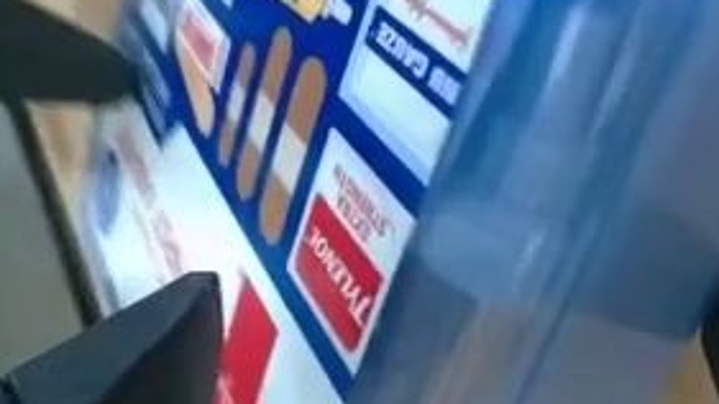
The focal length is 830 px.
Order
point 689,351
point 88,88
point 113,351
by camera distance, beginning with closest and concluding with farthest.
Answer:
point 113,351
point 689,351
point 88,88

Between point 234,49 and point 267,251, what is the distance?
0.123 feet

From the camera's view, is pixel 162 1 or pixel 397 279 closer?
pixel 397 279

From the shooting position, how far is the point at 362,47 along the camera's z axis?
0.112 m

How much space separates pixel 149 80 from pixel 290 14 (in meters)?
0.061

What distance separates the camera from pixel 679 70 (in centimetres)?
8.2

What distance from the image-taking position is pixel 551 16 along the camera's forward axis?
0.279ft

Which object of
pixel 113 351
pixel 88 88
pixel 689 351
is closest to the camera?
pixel 113 351

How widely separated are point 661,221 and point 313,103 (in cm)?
5.4

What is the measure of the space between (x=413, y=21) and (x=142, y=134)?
0.315ft

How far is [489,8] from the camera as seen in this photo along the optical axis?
92 millimetres

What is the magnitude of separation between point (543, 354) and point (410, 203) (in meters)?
0.024

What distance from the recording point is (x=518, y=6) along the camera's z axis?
8.9 cm

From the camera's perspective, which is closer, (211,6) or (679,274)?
(679,274)

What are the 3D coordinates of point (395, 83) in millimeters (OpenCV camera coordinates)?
(5, -15, 106)

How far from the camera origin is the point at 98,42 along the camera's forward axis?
0.192m

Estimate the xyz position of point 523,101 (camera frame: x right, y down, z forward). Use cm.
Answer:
(1.8, -1.1, 8.9)

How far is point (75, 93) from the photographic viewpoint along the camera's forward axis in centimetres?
19.2

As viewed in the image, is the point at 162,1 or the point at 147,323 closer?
the point at 147,323

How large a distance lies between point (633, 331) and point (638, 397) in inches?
0.49

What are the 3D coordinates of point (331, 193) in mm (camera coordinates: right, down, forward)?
(-4, -1, 118)

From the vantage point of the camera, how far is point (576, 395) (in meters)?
0.101

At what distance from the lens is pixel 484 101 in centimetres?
9.3
